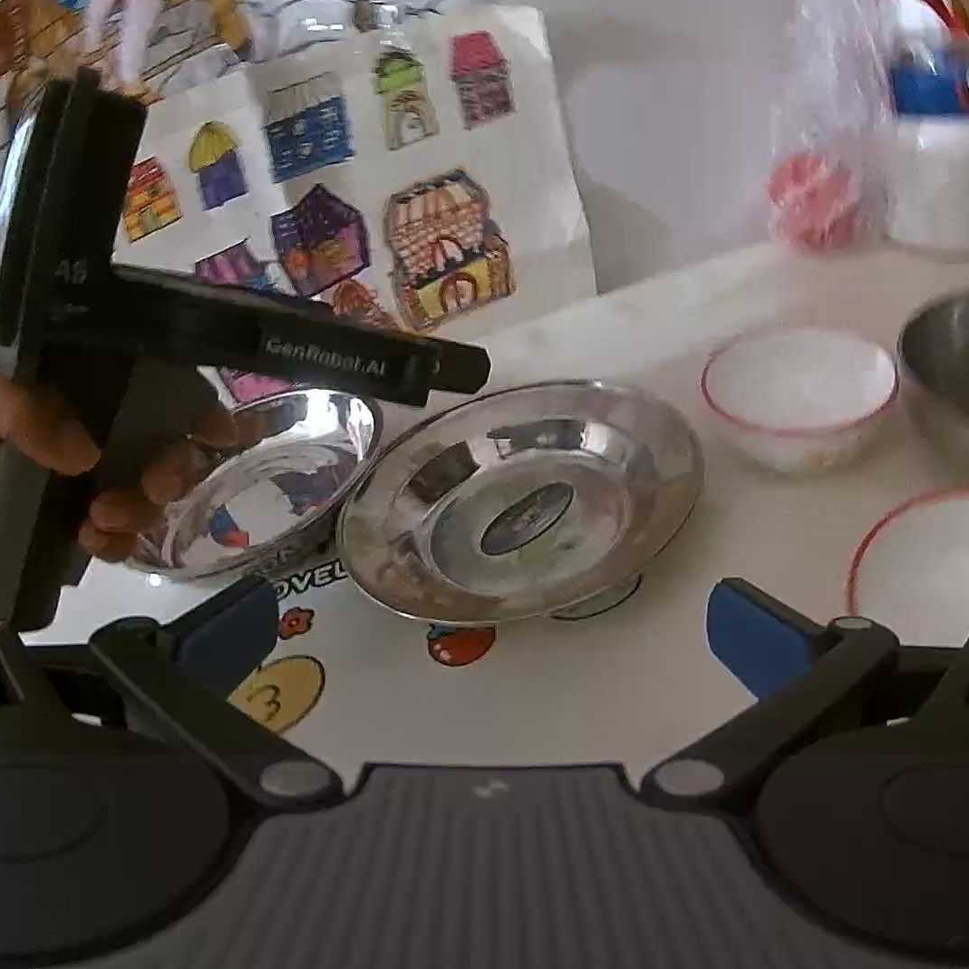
Q: To pick up the plate at (x=532, y=500), how wide is it across, in cm?
A: 16.3 cm.
Q: Report the depth value at the plate at (x=532, y=500). Report lengths in cm.
A: 31.7 cm.
